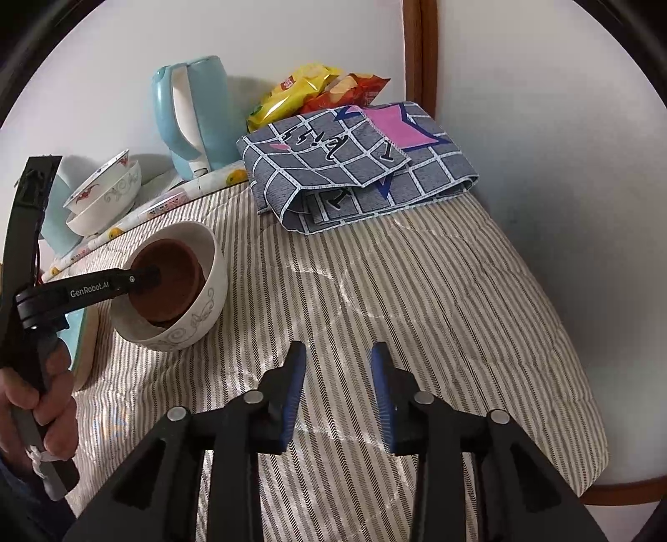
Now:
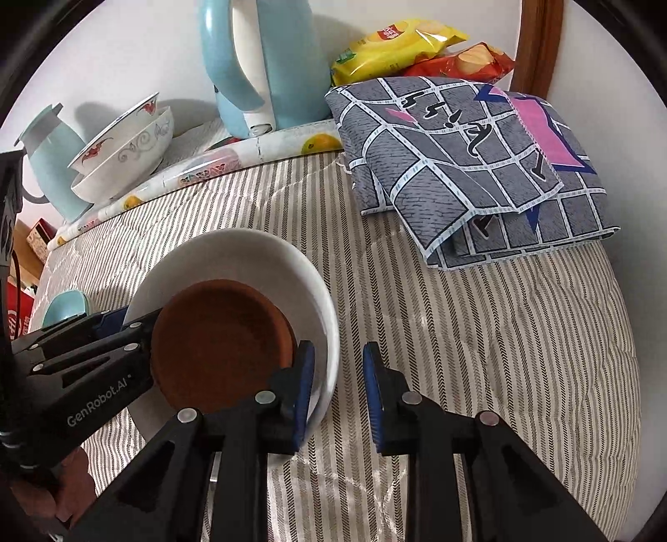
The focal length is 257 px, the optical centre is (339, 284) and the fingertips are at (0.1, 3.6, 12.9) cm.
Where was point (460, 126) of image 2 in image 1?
[322, 143]
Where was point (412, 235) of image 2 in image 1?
[274, 213]
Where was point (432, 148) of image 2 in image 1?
[293, 162]
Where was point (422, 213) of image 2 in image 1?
[276, 198]
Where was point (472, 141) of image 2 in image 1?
[331, 150]
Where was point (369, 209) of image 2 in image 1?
[261, 209]
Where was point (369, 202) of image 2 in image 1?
[260, 205]
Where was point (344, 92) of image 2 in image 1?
[245, 139]
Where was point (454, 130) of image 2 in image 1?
[317, 147]
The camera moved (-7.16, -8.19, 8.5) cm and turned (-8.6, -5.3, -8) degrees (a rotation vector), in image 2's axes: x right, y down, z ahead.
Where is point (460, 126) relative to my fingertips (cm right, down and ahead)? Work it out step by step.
Same point in image 1: (322, 143)
Lens distortion: too large to triangulate
Depth ≈ 17.2 cm
Right of the camera ≈ 10.4 cm
Down from the camera ≈ -13.5 cm
From the fingertips = (right, down, depth) − fingertips = (10.4, -13.5, 17.2) − (0.1, 3.6, 12.9) = (10.3, -17.1, 4.3) cm
Between the fingers? no
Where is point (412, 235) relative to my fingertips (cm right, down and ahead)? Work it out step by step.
Same point in image 1: (274, 213)
Lens distortion: small
With the camera's turn undone = (274, 213) rotated by (8.6, 5.3, 8) degrees = (309, 164)
Shift in x = 309 − 412 = -103 px
Pixels from centre = 309 − 339 = -30 px
Depth = (focal length × move right − pixels from centre × move ahead) ÷ shift = (257 × (-7.16) − (-30) × 8.5) ÷ (-103) = (-1840.12 − (-255)) ÷ (-103) = -1585.12 ÷ (-103) = 15.4 cm
Right of the camera ≈ 4.6 cm
Down from the camera ≈ -3.0 cm
From the fingertips = (right, down, depth) − fingertips = (4.6, -3.0, 15.4) − (0.1, 3.6, 12.9) = (4.5, -6.6, 2.5) cm
Between the fingers? no
